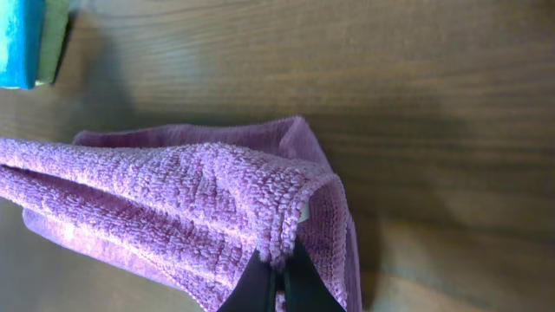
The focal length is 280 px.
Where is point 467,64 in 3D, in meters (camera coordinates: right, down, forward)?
(0.092, -0.043, 0.133)

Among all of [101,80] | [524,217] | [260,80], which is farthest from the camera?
[101,80]

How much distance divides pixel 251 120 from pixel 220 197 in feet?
0.257

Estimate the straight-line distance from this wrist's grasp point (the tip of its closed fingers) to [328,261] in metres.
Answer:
0.038

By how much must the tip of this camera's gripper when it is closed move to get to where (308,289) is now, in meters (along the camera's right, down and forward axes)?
(0.007, -0.006, -0.035)

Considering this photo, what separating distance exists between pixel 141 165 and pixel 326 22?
5.55 inches

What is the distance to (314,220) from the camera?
0.416 feet

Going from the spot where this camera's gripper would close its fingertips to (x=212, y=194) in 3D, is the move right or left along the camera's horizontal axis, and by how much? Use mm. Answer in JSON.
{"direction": "left", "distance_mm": 28}

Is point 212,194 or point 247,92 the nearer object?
point 212,194

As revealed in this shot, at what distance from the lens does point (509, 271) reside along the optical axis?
111mm

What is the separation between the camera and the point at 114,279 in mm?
230

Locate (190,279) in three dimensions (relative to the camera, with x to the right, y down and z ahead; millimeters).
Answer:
(-47, 70, 156)

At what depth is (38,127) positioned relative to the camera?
363mm

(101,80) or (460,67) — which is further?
(101,80)

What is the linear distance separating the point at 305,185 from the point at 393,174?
2.57 inches

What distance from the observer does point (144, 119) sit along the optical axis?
25.3 centimetres

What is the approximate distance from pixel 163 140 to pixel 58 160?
0.066 m

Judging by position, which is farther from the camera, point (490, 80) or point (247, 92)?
point (247, 92)

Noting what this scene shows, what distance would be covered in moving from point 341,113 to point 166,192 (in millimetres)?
104

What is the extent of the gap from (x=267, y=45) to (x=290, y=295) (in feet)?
0.580

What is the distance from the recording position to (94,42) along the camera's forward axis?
335mm

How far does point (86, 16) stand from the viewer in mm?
364

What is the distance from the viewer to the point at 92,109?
0.996 ft

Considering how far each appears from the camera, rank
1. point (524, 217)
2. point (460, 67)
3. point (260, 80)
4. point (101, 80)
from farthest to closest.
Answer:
point (101, 80) > point (260, 80) > point (460, 67) > point (524, 217)

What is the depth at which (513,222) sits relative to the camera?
113 millimetres

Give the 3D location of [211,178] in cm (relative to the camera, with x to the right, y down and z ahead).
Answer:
(-3.0, 1.1, 13.1)

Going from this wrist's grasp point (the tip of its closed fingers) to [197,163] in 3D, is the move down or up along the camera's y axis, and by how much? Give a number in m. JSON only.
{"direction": "up", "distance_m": 0.031}
